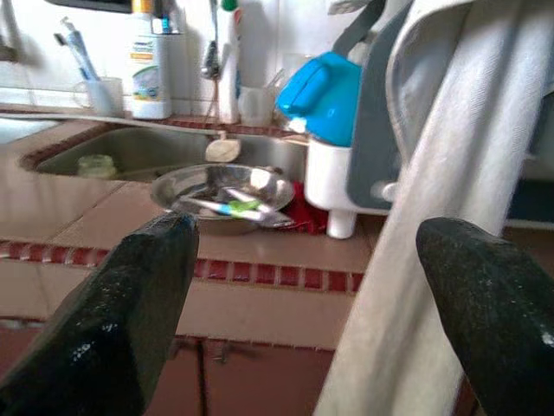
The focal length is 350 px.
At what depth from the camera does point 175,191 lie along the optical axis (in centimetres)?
35.9

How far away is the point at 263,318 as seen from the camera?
0.284 metres

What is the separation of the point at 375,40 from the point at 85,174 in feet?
1.554

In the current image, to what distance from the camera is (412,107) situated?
203 mm

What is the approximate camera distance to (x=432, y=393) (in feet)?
0.816

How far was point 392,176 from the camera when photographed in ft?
0.819

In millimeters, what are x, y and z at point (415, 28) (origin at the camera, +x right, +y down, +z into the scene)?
(67, -84, 166)

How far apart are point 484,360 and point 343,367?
0.216 meters

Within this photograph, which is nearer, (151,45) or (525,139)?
(525,139)

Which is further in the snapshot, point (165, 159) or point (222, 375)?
point (165, 159)

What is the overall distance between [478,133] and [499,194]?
1.50 inches

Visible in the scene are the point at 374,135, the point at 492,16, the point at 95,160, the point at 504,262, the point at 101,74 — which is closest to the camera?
the point at 504,262

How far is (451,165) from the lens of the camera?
0.201 meters

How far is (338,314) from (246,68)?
1.922 feet

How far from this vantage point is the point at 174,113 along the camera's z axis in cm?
76.6

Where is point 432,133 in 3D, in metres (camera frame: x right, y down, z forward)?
(0.092, -0.042, 0.206)

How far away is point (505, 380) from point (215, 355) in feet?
1.210

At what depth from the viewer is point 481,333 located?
70mm

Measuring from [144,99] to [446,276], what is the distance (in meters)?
0.723

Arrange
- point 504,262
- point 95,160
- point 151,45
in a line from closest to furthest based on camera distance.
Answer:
point 504,262 < point 95,160 < point 151,45

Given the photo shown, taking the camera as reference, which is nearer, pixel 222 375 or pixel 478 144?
pixel 478 144

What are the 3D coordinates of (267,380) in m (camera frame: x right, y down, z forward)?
(-0.009, 0.203, 0.398)

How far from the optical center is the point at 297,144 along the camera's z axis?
0.636 meters
